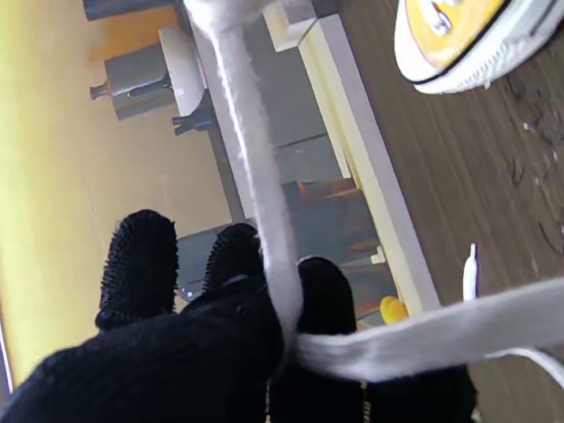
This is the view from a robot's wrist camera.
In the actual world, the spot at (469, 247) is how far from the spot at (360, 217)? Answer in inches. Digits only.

6.4

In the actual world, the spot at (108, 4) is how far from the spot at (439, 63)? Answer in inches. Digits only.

19.3

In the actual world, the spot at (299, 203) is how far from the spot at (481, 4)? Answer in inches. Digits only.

12.9

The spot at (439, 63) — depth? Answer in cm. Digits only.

22.3

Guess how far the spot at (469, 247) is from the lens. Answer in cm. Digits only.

34.2

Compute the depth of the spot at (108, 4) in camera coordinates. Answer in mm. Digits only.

555

